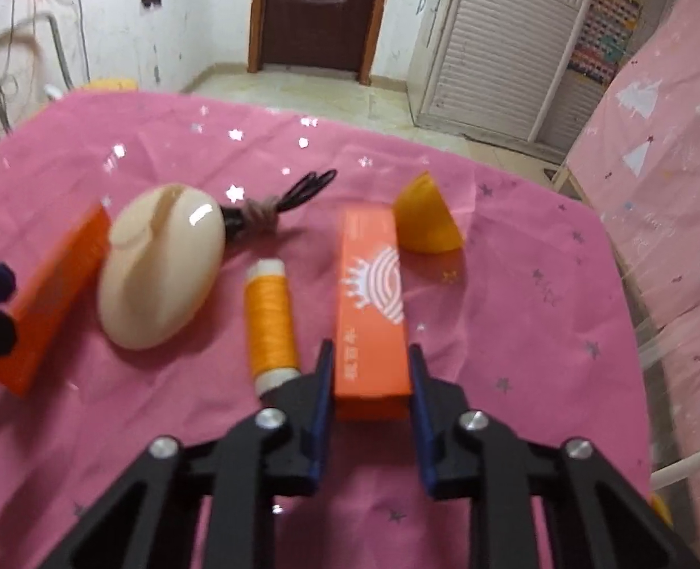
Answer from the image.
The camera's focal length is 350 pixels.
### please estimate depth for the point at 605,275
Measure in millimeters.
190 millimeters.

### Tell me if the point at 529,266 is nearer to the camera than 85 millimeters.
No.

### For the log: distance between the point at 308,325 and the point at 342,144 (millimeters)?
146 millimeters.

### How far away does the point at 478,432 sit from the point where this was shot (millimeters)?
72 millimeters.

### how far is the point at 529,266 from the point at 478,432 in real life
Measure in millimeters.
141 millimeters.

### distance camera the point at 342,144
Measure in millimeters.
232 millimeters.

